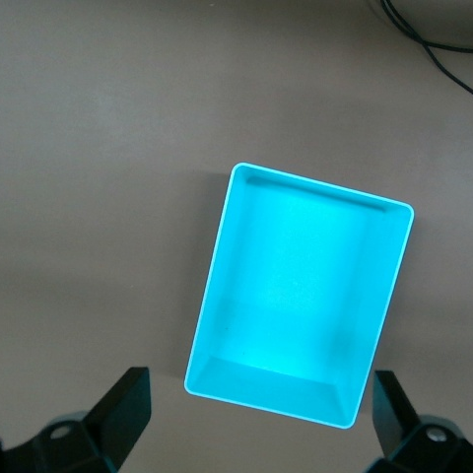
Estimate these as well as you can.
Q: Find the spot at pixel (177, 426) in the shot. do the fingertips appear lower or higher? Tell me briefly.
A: The fingertips are higher in the shot.
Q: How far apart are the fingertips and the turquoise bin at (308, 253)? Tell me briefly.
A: Close to 17.2 inches.
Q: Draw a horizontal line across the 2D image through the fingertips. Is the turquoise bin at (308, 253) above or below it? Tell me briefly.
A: The turquoise bin at (308, 253) appears above the fingertips in the 2D image.
